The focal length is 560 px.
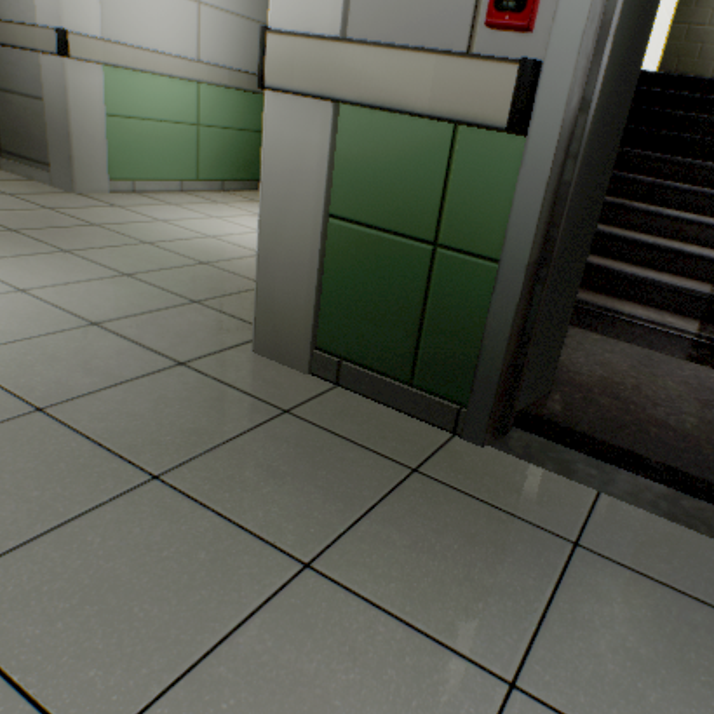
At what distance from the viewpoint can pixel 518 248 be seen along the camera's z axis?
1.58 meters

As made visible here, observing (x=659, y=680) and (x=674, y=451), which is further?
(x=674, y=451)

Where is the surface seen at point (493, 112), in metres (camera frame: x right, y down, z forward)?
(0.38, -0.67, 1.50)

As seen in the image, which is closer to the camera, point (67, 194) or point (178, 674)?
point (178, 674)

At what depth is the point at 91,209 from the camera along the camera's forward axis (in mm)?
4319

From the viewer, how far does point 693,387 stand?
8.36 ft

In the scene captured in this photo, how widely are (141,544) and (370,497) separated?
1.83 feet

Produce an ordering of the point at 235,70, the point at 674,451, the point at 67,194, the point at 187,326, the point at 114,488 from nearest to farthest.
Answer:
the point at 114,488
the point at 674,451
the point at 187,326
the point at 67,194
the point at 235,70

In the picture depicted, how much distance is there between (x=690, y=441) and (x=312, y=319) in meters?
1.53

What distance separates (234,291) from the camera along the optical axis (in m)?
3.01

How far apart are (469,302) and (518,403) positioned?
54cm

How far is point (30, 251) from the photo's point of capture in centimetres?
320

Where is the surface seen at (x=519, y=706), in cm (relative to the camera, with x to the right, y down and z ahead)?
(30, 65, 99)

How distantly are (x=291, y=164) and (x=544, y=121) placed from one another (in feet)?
2.91

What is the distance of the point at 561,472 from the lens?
1.73m

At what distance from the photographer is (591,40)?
141 cm

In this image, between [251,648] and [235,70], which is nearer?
[251,648]

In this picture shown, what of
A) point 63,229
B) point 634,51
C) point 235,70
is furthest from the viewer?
point 235,70

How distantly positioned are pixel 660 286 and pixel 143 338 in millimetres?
2786

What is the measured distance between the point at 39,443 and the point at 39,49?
13.4 feet

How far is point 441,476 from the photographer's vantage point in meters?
1.65

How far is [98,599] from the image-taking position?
115cm

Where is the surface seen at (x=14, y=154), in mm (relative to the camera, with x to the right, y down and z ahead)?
(-2836, -1705, 5127)
